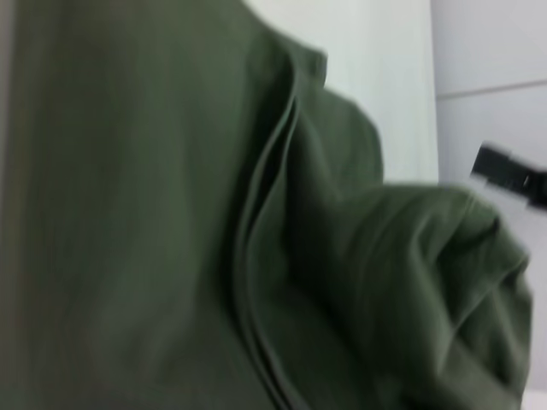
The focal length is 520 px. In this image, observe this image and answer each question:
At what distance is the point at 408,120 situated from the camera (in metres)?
0.537

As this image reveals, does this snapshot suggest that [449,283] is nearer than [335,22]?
Yes

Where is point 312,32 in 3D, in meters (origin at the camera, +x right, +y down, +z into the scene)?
(0.029, -0.115, 0.340)

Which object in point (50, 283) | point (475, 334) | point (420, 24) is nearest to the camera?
point (50, 283)

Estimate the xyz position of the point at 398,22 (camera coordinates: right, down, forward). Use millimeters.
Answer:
(130, -186, 524)

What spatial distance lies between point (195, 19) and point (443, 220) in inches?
5.29

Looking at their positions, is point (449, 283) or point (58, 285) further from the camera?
point (449, 283)

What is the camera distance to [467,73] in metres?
0.652

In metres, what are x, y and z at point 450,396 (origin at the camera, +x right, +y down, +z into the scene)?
(0.072, 0.074, 0.207)

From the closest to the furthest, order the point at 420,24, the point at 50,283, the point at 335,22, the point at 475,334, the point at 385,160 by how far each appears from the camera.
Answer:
the point at 50,283
the point at 475,334
the point at 335,22
the point at 385,160
the point at 420,24

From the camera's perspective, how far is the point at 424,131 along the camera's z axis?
59.5 centimetres

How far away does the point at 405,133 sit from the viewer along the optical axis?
1.721ft

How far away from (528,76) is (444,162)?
0.137 m

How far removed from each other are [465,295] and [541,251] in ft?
1.572

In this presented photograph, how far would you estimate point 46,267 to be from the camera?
0.491 ft

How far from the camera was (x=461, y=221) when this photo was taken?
22.5cm

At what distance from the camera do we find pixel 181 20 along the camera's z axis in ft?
0.683

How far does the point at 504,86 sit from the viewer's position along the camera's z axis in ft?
2.076

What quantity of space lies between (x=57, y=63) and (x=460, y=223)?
16.8cm

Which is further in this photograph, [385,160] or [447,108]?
[447,108]

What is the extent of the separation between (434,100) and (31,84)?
581 mm

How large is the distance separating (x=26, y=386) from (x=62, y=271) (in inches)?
1.29

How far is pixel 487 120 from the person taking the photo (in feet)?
2.119
